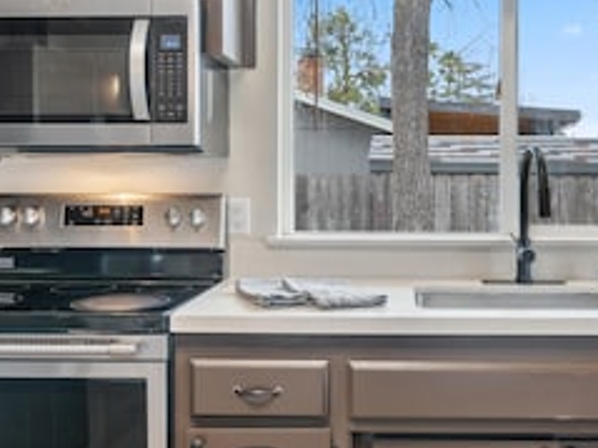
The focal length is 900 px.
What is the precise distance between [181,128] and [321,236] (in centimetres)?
60

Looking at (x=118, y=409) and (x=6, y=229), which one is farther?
(x=6, y=229)

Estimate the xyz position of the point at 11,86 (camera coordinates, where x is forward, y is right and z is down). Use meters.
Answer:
(2.39, -0.73, -0.36)

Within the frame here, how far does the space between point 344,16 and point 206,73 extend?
0.54 metres

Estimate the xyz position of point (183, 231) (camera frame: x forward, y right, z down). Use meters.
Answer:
(2.64, -0.32, 0.02)

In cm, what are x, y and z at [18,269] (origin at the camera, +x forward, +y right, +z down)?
(269, -80, 13)

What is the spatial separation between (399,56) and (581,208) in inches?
28.9

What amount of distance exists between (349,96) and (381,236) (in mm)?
453

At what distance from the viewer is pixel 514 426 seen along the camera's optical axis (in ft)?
6.58

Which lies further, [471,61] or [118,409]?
[471,61]

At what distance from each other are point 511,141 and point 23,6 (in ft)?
4.69

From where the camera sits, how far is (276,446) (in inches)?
81.4

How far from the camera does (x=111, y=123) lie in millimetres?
2356

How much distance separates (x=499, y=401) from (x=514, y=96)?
1.08m

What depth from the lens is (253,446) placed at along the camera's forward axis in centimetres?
207

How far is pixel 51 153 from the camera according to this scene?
2.51 meters

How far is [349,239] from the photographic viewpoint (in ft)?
8.83

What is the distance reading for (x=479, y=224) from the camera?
8.97ft

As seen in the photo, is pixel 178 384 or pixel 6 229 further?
pixel 6 229

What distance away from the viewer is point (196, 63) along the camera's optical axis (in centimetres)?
232

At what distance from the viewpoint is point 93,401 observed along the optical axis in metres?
2.09
